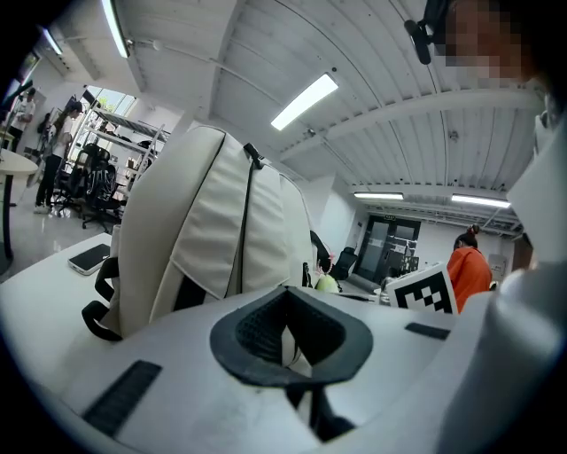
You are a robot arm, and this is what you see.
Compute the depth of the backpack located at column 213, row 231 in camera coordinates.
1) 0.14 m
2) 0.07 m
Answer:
1)
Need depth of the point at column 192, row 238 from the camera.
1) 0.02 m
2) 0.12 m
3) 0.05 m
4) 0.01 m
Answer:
2)
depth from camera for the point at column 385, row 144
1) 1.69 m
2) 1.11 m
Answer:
1)
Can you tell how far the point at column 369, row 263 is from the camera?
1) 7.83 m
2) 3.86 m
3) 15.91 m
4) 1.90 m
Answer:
2)
